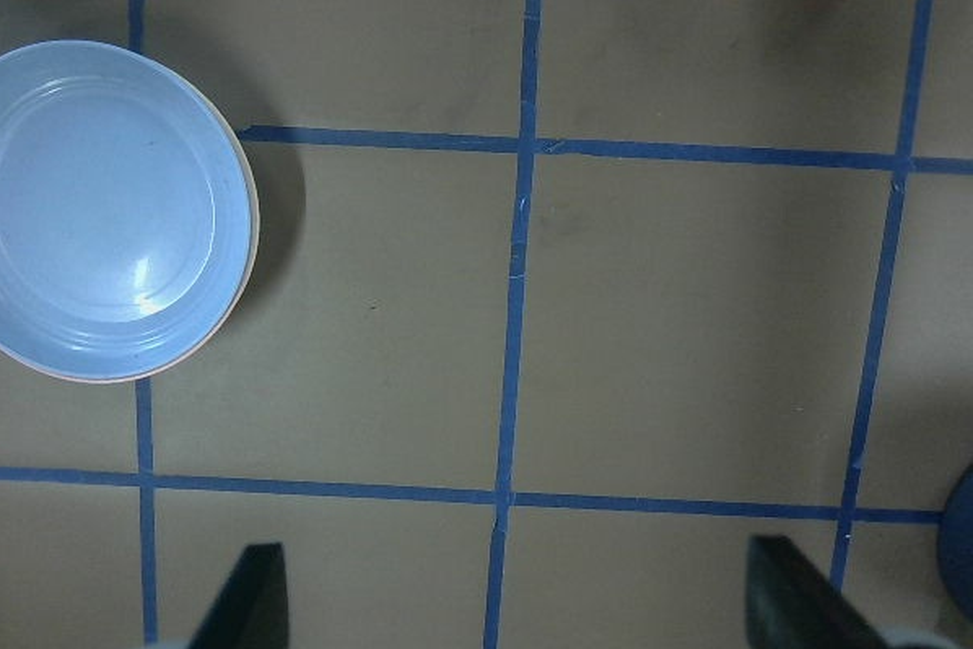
depth from camera for the blue plate at (96, 199)
Give it in cm.
=> 48.0
What's the sideways correction so the jaws line up with the blue plate at (96, 199)? Give it in cm.
=> 24.3 left
Determine, in the wrist camera frame, whether the TCP must shift up or down to point straight at the blue plate at (96, 199).
=> up
